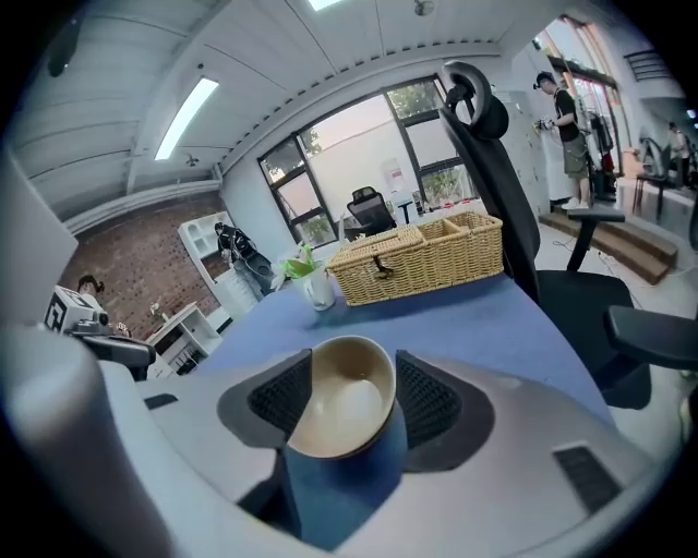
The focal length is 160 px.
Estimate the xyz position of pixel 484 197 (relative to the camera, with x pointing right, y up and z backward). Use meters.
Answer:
(0.223, 0.129, -0.218)

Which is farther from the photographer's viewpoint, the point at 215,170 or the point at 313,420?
the point at 215,170

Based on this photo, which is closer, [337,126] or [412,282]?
[412,282]

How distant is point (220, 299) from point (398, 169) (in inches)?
139.35

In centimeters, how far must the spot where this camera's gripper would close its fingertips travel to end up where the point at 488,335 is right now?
18.2

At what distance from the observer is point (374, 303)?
314 millimetres

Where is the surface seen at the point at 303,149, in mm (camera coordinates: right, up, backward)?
(-885, 2269, -2509)

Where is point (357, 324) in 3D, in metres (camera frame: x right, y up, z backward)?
(0.008, -0.088, -0.281)

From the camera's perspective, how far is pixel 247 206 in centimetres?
305.3

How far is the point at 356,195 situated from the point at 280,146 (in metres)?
2.08

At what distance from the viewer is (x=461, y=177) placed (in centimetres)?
218.8

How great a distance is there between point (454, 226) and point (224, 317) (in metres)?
3.49

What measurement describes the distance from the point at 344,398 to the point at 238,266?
114.03 inches

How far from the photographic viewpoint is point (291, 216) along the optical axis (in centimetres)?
322.4

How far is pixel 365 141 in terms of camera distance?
7.476ft

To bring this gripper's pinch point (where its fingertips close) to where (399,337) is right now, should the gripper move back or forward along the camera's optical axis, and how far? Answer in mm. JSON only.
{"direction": "forward", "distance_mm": 115}

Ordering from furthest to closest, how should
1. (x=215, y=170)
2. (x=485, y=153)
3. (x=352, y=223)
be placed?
(x=215, y=170), (x=352, y=223), (x=485, y=153)

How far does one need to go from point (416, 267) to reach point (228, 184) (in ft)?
14.22

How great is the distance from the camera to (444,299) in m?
0.25

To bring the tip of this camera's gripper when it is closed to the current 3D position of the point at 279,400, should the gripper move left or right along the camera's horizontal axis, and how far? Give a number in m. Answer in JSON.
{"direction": "left", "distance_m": 0.029}

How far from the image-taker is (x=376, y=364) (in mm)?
158

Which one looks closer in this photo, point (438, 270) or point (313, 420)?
point (313, 420)

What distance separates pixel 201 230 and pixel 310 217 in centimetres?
207.3

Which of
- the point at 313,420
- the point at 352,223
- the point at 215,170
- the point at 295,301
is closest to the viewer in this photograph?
the point at 313,420

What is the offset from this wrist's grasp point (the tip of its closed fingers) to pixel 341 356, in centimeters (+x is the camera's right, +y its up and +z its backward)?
(-0.5, -4.4, -7.4)

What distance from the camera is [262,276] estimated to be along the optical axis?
7.936ft

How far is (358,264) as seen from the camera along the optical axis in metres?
0.28
